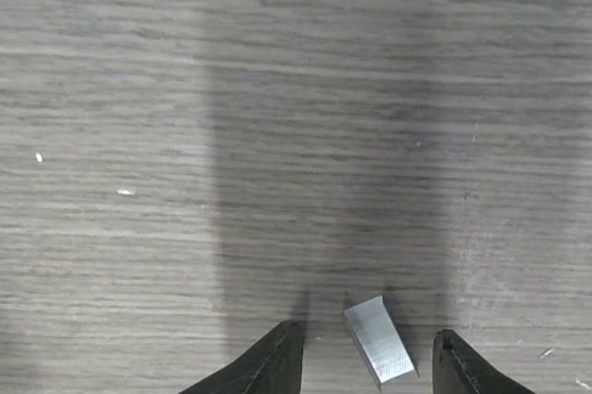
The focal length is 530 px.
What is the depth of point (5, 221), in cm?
13.7
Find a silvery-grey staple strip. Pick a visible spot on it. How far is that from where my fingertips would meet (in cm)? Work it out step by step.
Where the fingertips would meet: pixel (364, 335), depth ≈ 14.9 cm
Silvery-grey staple strip: pixel (367, 319), depth ≈ 15.1 cm
Forward = object depth - fingertip depth = 15.1 - 14.9 = 0.2 cm
Right of the fingertips ≈ 0.1 cm
Down from the fingertips ≈ -0.4 cm
Distance = √(forward² + right² + down²) = √(0.2² + 0.1² + (-0.4)²) = 0.5 cm
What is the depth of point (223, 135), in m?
0.131
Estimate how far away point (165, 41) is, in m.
0.122
